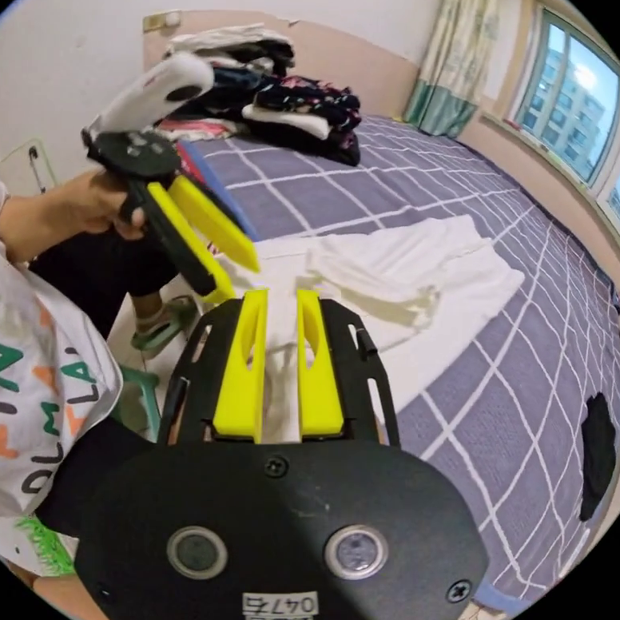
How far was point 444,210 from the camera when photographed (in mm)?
712

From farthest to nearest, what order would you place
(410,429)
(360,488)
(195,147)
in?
(195,147) → (410,429) → (360,488)

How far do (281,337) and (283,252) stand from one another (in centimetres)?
17.5

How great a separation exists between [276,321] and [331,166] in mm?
649

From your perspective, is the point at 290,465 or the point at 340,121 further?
the point at 340,121

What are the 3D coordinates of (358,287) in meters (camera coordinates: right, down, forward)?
(0.088, -0.041, 0.401)

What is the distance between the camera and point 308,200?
1.799 ft

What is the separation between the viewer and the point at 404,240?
0.516m

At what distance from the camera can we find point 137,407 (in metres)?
0.730

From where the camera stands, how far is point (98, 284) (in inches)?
14.25

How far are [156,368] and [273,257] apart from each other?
83.5cm

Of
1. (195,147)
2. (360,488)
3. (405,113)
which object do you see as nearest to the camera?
(360,488)

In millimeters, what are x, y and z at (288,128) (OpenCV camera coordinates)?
(-67, -669, 656)

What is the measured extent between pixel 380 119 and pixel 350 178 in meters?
1.644

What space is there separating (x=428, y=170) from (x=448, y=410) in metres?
1.131

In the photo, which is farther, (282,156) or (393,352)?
(282,156)

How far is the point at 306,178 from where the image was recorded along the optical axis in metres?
0.612

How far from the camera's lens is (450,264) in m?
0.503

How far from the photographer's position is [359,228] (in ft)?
1.747

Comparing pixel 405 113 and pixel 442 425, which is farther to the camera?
pixel 405 113

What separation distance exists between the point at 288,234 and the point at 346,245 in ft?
0.417

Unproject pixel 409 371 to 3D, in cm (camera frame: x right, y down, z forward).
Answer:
(16.7, 10.5, 35.1)

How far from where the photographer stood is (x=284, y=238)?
17.83 inches
